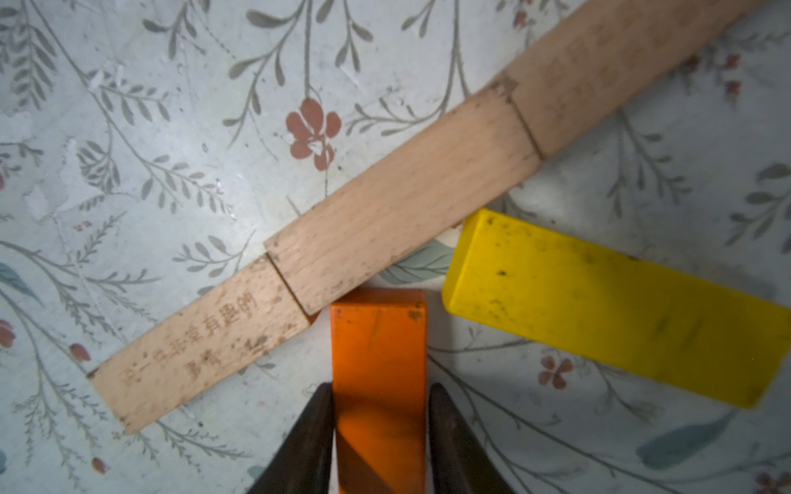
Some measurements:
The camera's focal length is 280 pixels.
Scanning the image column by column from right to left, which do you reach first, the orange block at column 380, row 342 or the yellow block at column 600, row 307?
the yellow block
Which direction, left or right, should a viewer glance to move from the orange block at column 380, row 342 over to the yellow block at column 600, row 307 in this picture?
right
